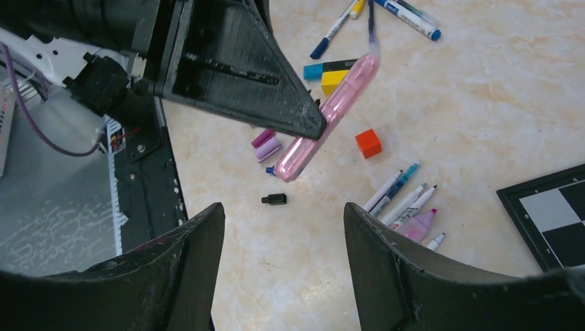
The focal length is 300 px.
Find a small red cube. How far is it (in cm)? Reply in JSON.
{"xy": [368, 143], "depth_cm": 38.0}
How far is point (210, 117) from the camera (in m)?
0.53
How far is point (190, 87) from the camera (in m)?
0.16
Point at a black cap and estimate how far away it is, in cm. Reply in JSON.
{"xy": [274, 200], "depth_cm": 40.7}
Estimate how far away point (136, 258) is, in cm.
7.8
